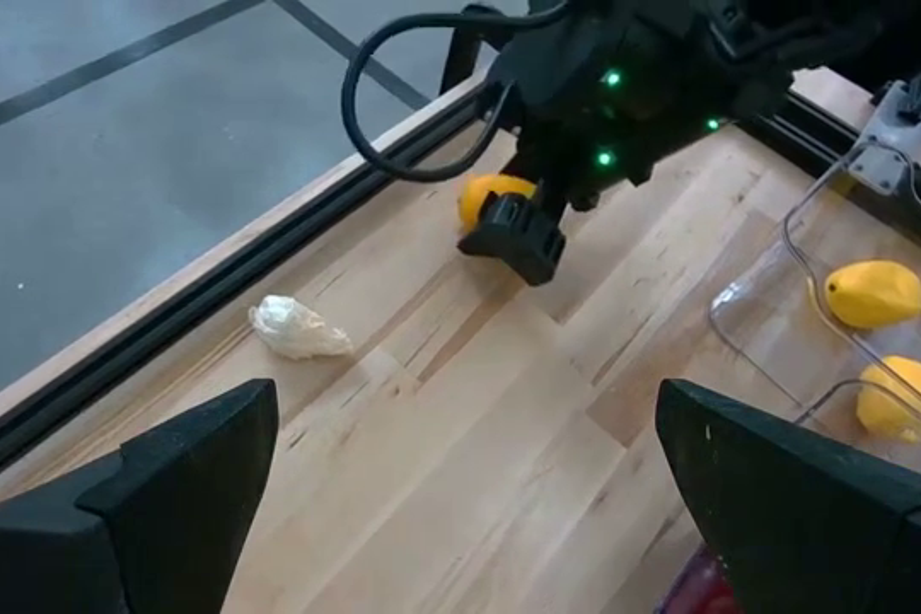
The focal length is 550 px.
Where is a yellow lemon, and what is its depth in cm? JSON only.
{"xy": [884, 415], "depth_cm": 39.6}
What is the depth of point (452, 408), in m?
0.381
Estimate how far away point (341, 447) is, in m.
0.357
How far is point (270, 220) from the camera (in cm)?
42.0
